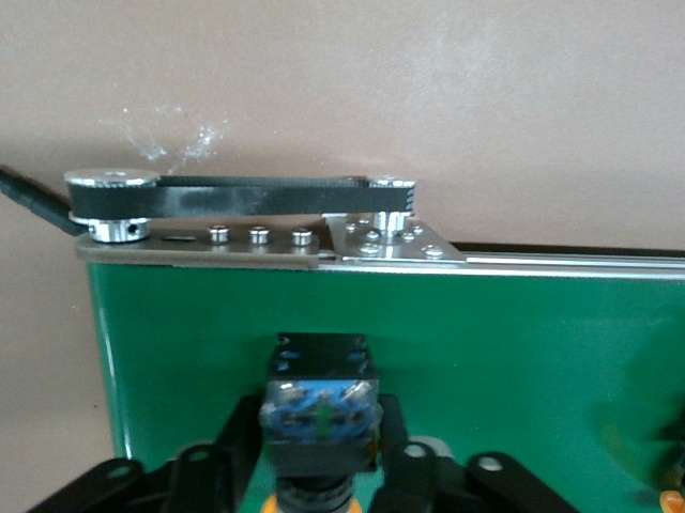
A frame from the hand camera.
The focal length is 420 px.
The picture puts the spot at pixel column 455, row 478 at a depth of 11.1 centimetres.
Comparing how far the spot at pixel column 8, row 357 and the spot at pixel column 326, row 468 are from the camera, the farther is the spot at pixel column 8, row 357.
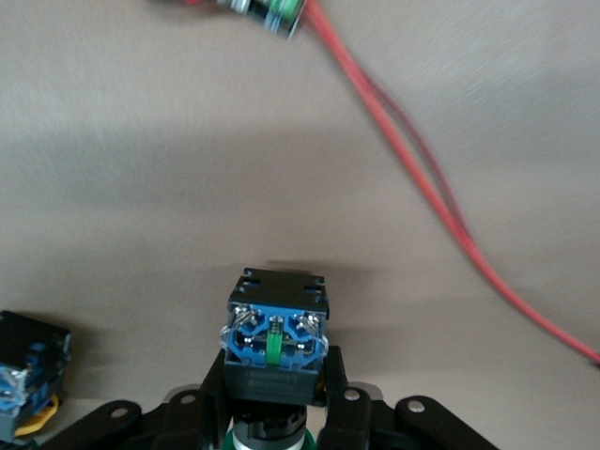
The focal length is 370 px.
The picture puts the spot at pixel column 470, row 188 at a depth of 13.9 centimetres.
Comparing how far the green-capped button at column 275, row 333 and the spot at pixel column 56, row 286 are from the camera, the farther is the spot at pixel column 56, row 286.
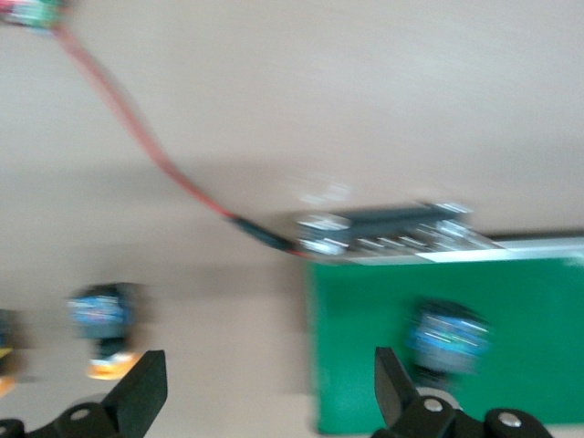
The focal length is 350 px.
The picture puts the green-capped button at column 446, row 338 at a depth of 25.4 centimetres.
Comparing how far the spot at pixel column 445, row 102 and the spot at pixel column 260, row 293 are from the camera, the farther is the spot at pixel column 260, row 293.
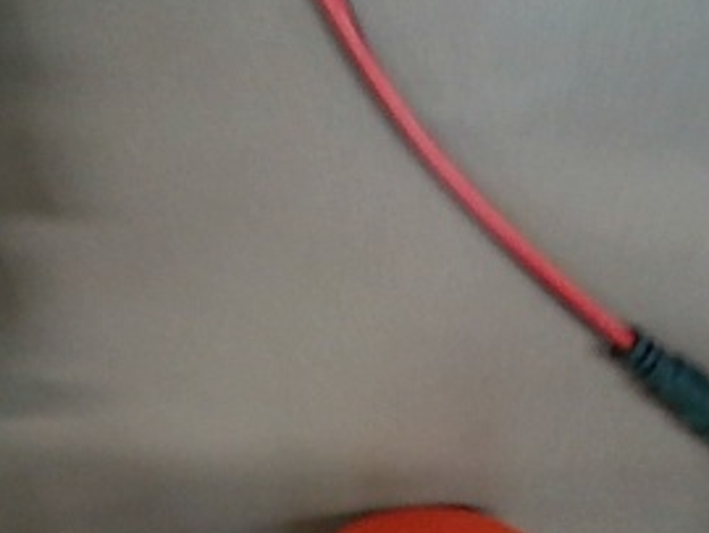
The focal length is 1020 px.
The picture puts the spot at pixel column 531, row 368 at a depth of 19.4 centimetres.
